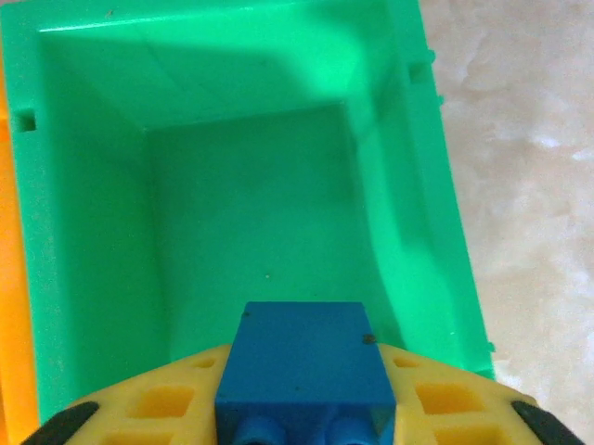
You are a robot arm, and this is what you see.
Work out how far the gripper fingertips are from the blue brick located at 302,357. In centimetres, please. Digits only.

2.0

